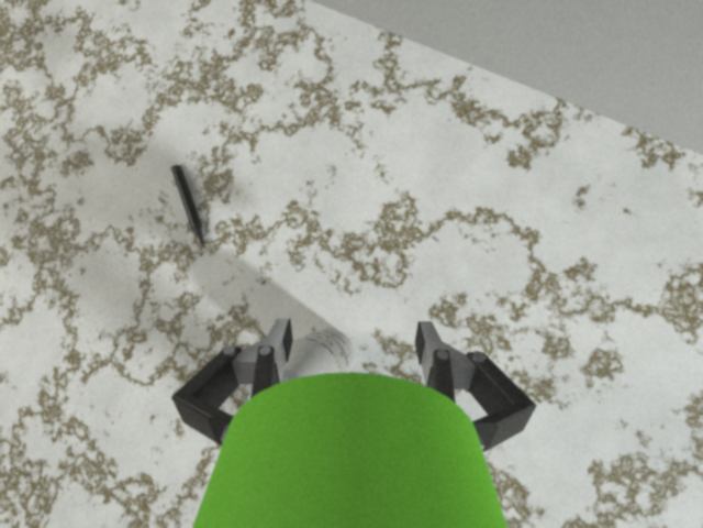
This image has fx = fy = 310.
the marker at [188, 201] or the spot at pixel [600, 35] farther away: the spot at pixel [600, 35]
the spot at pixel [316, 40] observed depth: 14 in
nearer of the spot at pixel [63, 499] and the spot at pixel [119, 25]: the spot at pixel [63, 499]
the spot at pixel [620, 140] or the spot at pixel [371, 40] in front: the spot at pixel [620, 140]
